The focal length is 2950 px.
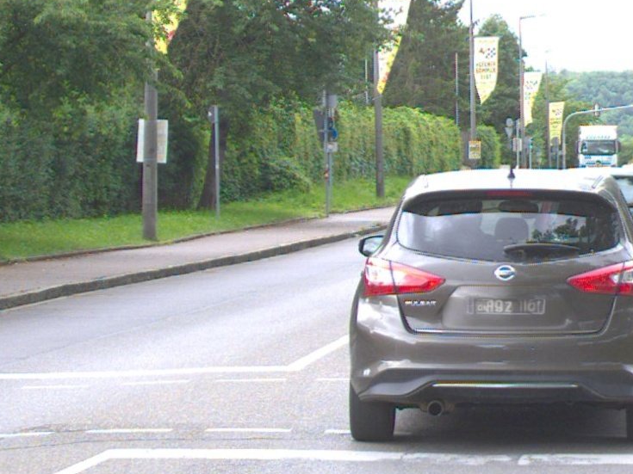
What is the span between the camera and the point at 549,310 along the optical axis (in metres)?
15.3

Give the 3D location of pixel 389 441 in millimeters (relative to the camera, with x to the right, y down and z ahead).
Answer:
(396, 1101, 15942)

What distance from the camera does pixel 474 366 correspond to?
50.0 feet

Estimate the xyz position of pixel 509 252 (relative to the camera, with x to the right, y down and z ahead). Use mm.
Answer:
(1015, 80, 15499)

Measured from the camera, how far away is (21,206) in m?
50.9

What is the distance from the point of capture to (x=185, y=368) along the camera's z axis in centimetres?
2314

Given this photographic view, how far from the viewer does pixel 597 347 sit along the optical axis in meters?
15.3

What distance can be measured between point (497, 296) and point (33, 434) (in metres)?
3.36

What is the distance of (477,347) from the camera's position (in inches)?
604

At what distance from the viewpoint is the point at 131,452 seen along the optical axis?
627 inches

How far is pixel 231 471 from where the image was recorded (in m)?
14.9

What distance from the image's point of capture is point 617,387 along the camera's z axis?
15.3m

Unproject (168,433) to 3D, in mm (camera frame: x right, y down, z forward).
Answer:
(-851, 1130, 17084)
